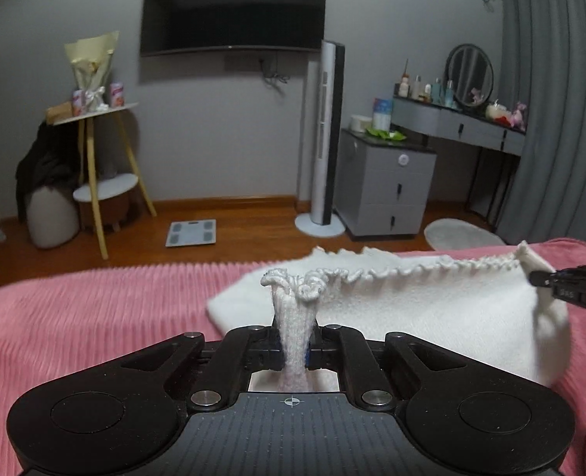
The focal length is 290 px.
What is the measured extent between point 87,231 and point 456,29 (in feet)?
8.468

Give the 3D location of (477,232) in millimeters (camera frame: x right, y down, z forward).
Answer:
(1233, -39, 1671)

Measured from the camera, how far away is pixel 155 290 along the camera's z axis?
1.226 ft

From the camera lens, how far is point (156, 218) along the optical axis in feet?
5.259

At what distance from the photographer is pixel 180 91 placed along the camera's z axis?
4.474 feet

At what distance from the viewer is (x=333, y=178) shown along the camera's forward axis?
4.823 feet

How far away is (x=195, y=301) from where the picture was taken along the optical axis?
1.197 feet

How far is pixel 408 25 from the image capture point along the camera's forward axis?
1247 millimetres

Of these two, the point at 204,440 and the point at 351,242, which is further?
the point at 351,242

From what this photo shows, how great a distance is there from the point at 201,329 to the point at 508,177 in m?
2.061

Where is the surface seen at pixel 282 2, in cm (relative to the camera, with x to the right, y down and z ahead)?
(-5.2, -118.8, 111.6)

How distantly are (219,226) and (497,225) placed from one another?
1.841m

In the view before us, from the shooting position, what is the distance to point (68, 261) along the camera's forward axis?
3.845 ft

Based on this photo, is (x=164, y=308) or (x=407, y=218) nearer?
(x=164, y=308)

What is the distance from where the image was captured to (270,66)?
138.1 cm

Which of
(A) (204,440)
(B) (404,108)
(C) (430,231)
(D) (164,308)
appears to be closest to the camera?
(A) (204,440)

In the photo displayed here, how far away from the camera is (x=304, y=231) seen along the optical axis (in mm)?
1548

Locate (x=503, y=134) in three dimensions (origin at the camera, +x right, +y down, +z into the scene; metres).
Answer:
(1.216, -0.600, 1.282)

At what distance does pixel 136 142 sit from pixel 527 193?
2.398m

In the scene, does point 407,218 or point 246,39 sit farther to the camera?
point 407,218

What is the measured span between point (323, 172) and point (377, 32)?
88.2 centimetres

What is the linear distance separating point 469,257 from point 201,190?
151.4cm

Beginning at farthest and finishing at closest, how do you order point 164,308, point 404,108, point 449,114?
point 404,108, point 449,114, point 164,308
